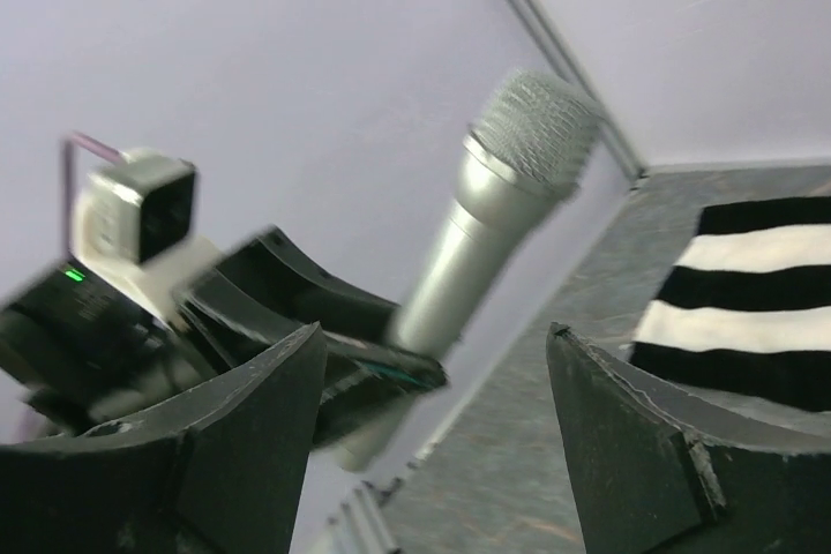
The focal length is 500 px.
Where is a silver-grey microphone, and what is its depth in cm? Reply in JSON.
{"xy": [530, 141], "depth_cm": 17.2}
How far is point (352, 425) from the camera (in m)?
0.24
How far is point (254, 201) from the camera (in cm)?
66.3
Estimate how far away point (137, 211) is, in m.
0.20
